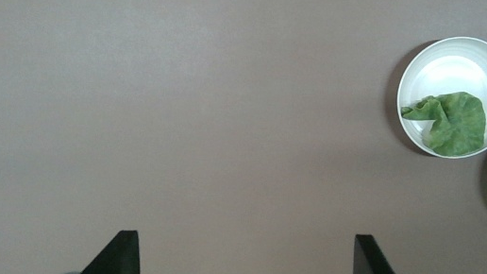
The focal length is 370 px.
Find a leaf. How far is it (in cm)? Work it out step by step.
Pixel: (457, 133)
Edges: (440, 95), (449, 156)
Size in the image = √((449 − 440)² + (156 − 95)²) = 62 px
Actual size ≈ 10.2 cm
Depth = focal length × actual size ÷ size in the image = 370 × 10.2 ÷ 62 = 60.9 cm
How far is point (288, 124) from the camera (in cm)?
61.8
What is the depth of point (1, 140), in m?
0.62
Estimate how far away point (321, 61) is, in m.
0.60
